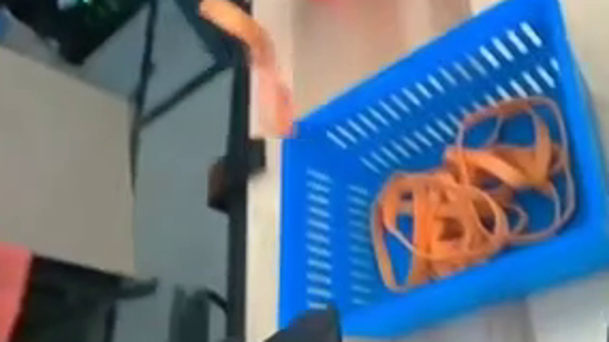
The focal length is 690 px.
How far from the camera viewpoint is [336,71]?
17.52 inches

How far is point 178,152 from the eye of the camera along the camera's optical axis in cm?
234.3

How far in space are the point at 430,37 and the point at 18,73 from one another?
2.330 metres

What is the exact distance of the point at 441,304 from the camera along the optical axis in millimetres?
266

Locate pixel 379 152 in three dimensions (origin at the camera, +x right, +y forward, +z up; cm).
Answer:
(3.9, 35.5, 0.9)

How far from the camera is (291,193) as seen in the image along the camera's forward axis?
0.337m

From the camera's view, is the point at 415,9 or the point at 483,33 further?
the point at 415,9

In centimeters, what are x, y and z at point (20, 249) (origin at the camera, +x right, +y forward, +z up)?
(-77.8, 205.8, -22.2)

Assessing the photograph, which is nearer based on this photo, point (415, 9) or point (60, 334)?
point (415, 9)

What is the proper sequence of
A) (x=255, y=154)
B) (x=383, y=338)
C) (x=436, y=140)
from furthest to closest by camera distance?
(x=255, y=154) → (x=436, y=140) → (x=383, y=338)

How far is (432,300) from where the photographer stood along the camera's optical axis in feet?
0.847

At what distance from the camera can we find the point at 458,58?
300mm

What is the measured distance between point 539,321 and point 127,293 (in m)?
2.092

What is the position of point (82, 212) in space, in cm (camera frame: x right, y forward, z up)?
(-67.8, 228.1, -13.5)

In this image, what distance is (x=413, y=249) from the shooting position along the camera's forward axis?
309mm

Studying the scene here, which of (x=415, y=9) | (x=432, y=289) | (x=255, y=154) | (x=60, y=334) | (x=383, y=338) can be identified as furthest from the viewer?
(x=60, y=334)

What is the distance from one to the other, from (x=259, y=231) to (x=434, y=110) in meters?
0.159

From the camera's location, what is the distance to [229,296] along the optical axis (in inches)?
17.20

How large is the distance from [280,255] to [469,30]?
0.129 m

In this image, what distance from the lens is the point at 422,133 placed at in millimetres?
339

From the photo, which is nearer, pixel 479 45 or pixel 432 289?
pixel 432 289

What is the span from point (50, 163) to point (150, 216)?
0.343 meters
